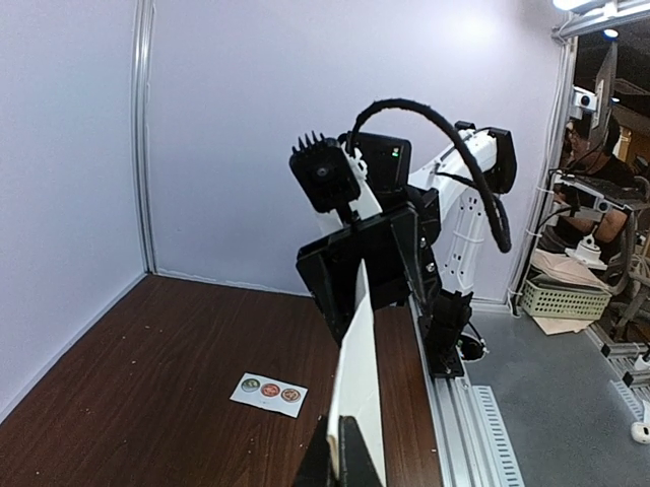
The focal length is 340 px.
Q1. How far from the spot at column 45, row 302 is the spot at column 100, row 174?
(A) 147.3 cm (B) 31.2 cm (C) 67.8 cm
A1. B

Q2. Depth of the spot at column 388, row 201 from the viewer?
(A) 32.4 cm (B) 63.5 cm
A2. A

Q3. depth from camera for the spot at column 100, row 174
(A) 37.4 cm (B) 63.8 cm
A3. B

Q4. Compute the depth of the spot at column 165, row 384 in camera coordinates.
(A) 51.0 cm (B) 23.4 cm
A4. A

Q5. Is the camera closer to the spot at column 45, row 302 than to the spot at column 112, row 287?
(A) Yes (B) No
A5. A

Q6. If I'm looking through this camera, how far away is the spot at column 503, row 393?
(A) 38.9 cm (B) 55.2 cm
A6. B

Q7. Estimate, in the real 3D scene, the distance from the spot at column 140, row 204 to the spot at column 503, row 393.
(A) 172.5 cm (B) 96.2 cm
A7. B

